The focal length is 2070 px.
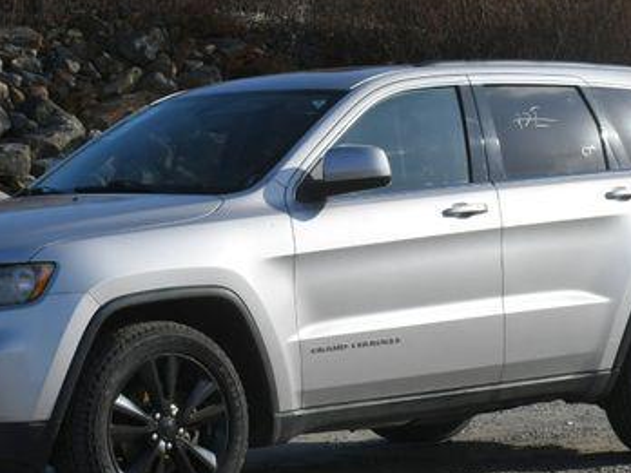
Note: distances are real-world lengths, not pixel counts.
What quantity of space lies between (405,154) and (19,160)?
1187 centimetres

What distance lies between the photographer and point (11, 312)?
23.6ft

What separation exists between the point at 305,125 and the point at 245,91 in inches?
23.2

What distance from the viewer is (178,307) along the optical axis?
7720 mm

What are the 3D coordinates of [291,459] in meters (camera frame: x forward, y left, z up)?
(9.66, 0.11, -1.04)

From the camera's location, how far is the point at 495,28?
23.5 m

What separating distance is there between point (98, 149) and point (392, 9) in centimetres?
1543

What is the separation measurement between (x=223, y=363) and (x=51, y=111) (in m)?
14.1

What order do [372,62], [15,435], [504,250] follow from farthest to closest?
[372,62] > [504,250] > [15,435]

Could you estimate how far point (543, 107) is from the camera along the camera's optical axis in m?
9.00

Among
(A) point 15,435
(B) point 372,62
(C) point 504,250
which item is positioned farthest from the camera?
(B) point 372,62

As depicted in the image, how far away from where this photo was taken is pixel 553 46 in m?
23.3

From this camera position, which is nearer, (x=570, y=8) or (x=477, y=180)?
(x=477, y=180)

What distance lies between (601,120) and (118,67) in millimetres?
14125

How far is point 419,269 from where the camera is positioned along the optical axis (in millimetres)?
8151

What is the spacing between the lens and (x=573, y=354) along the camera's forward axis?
8744 mm

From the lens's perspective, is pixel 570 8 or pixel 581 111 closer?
pixel 581 111

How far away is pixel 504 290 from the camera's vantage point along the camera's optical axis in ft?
27.7

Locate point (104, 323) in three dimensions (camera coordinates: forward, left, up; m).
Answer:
(7.49, 0.77, -0.32)

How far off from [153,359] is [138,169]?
1.20 metres

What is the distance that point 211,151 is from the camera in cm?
836

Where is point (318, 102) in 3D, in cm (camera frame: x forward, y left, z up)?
(841, -1, 55)
